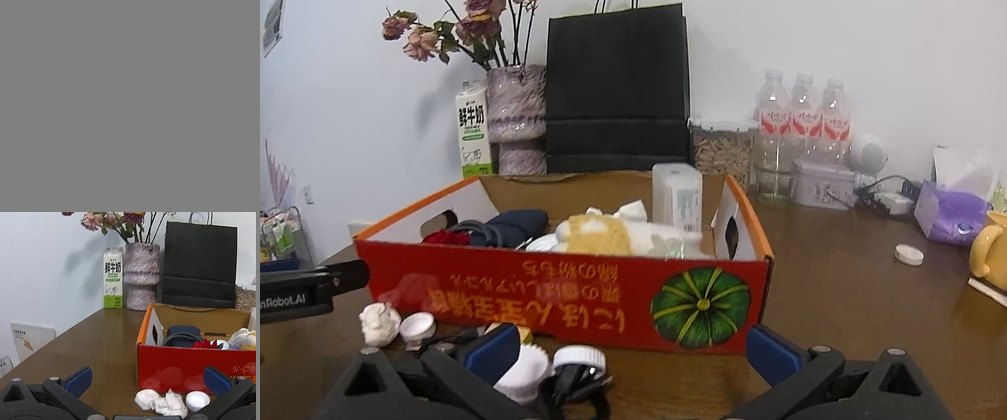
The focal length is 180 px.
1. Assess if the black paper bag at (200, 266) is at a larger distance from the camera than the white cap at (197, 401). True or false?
true
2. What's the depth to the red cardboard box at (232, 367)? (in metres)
0.180 m
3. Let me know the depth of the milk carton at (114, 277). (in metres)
0.658 m
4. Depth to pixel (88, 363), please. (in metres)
0.299 m
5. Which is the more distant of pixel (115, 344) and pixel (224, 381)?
pixel (115, 344)
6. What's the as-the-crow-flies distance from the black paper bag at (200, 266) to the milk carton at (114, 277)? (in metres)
0.319 m
